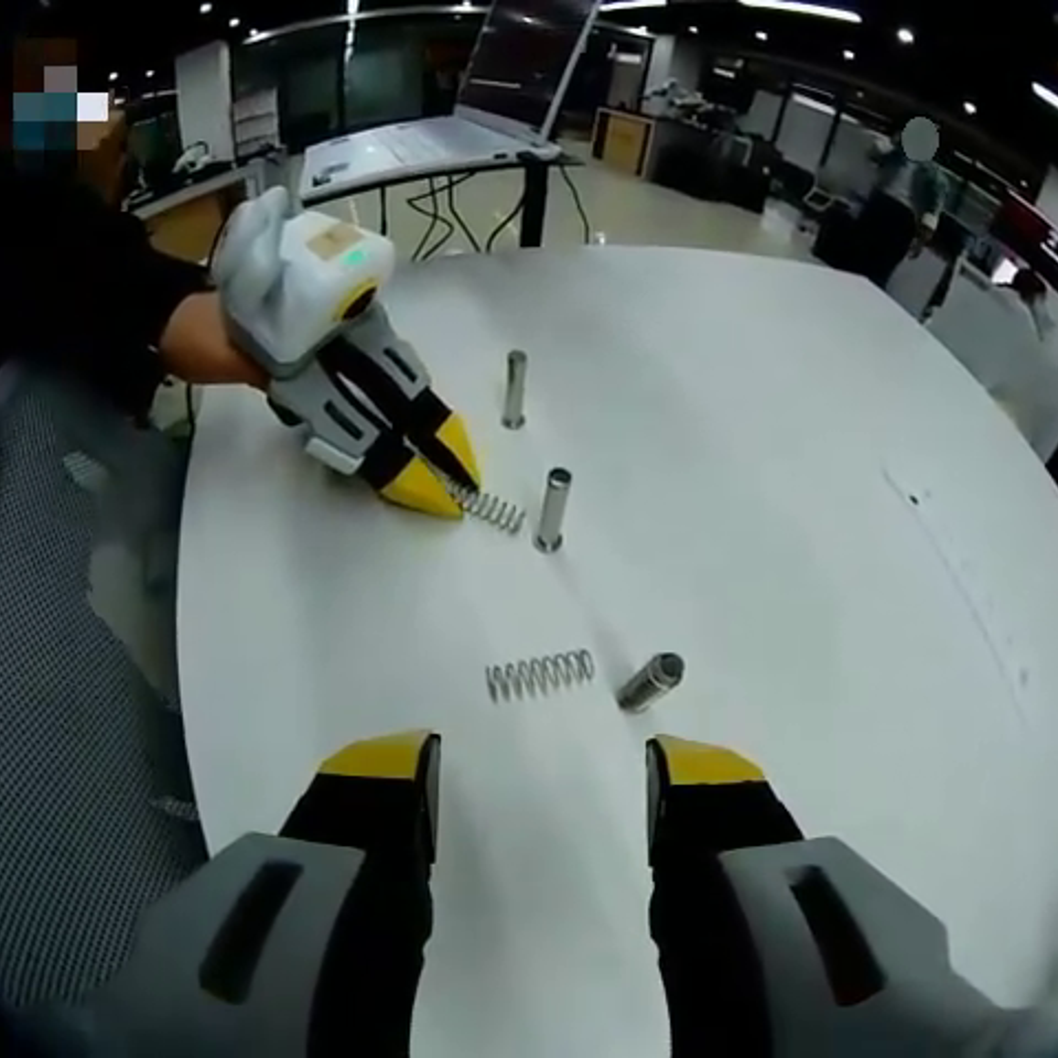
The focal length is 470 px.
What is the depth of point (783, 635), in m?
0.251
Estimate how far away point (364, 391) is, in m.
0.256
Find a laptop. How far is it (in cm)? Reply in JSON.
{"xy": [347, 166], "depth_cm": 34.5}
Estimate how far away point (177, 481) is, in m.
0.279
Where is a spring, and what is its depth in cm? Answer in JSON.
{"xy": [532, 677], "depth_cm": 22.9}
